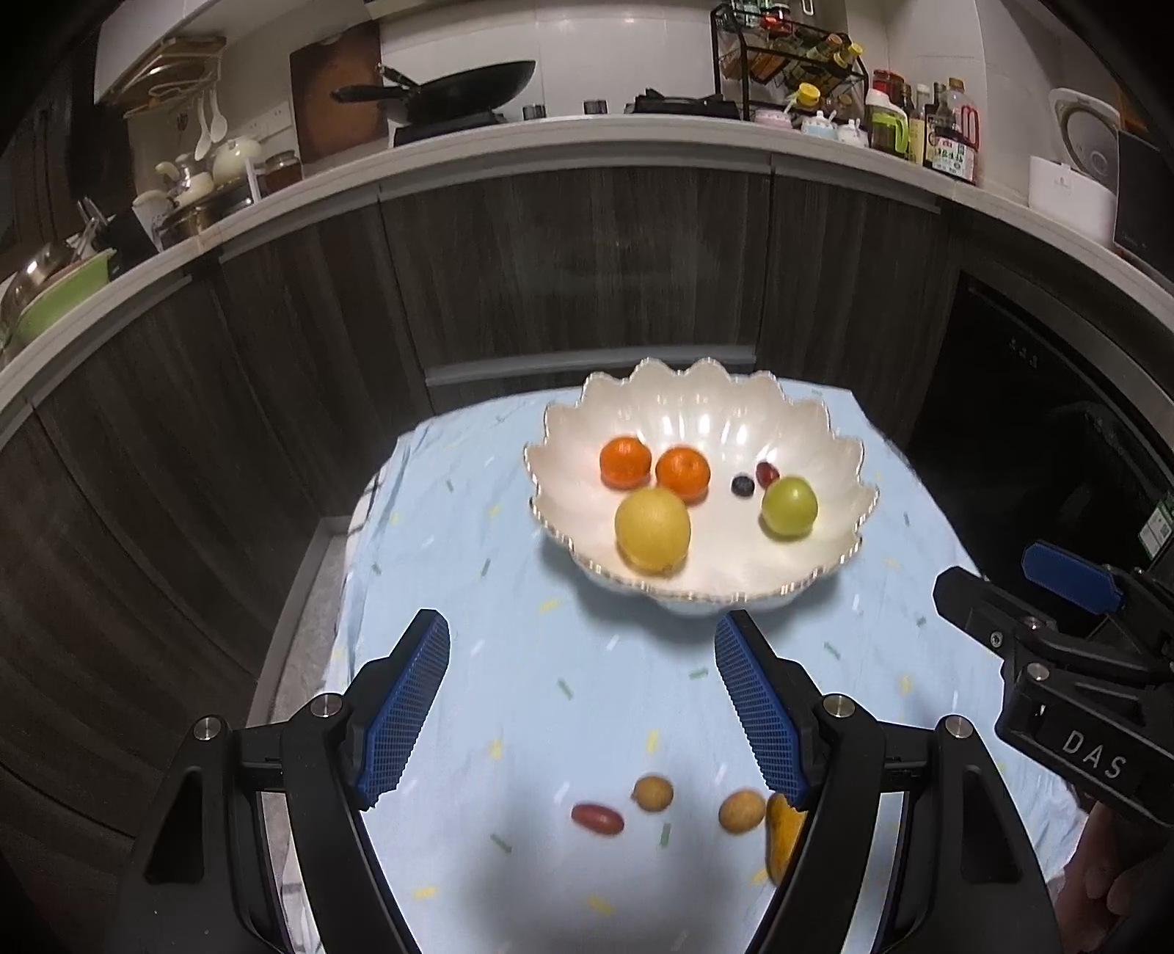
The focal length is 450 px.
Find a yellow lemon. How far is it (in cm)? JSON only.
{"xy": [654, 531], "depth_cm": 30.5}
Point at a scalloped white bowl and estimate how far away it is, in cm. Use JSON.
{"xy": [735, 419], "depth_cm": 42.2}
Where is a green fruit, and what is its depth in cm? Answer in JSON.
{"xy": [789, 501], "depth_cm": 32.1}
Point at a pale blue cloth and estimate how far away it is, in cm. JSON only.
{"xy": [503, 759], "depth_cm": 24.0}
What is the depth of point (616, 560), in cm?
33.5
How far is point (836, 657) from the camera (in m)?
0.269
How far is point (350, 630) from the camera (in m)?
0.301
